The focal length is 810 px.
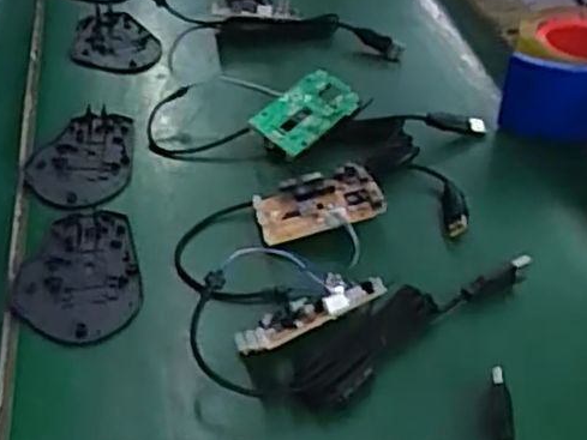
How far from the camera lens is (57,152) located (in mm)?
582

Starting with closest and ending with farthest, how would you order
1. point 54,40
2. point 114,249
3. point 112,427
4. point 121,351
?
point 112,427, point 121,351, point 114,249, point 54,40

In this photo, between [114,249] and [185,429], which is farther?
[114,249]

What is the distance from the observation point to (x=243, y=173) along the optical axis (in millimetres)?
576

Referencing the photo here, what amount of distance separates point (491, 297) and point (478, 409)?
0.286 ft

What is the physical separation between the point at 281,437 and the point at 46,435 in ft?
0.39

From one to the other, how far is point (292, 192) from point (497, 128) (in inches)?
7.56

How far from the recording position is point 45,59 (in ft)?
2.42

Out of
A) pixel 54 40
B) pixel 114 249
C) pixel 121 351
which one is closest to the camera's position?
pixel 121 351

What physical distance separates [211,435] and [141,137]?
0.27 metres

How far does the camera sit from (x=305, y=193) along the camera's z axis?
20.59 inches

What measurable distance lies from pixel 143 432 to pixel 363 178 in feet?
0.73

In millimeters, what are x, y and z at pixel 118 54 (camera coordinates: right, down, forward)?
(-158, -149, 718)

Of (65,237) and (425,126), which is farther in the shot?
(425,126)

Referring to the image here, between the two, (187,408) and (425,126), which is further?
(425,126)

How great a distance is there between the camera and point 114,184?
55.8 cm

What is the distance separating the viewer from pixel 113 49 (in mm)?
724

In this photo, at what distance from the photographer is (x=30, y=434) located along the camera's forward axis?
0.40 m

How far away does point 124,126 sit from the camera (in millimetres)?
608

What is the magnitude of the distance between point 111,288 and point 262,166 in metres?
0.16

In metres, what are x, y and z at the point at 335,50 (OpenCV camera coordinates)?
(0.037, -0.149, 0.710)

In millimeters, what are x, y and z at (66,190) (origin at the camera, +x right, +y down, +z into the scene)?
(-156, -21, 548)

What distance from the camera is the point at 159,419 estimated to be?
15.84 inches
